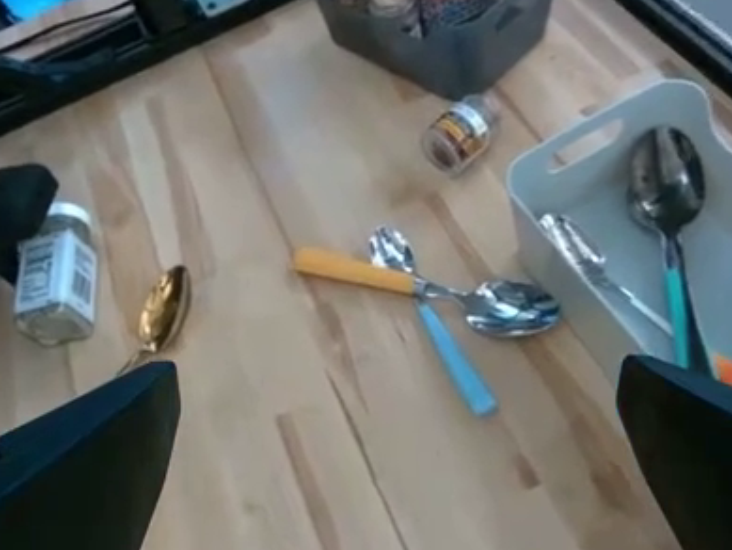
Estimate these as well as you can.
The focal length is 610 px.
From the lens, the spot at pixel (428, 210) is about 46.5 centimeters away.
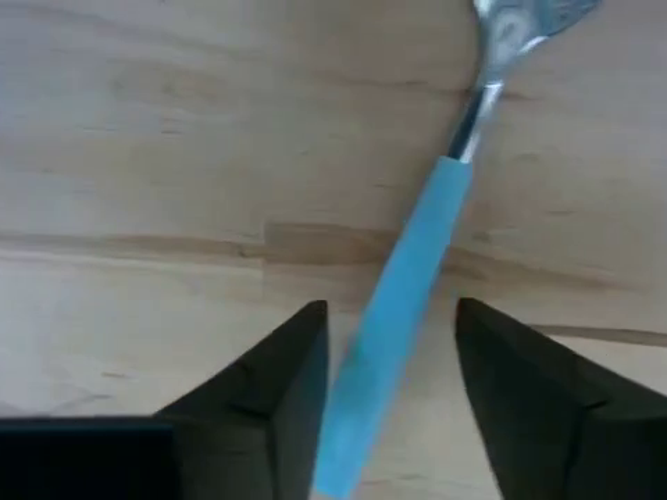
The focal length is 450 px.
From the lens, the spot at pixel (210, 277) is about 12.5 centimeters away.
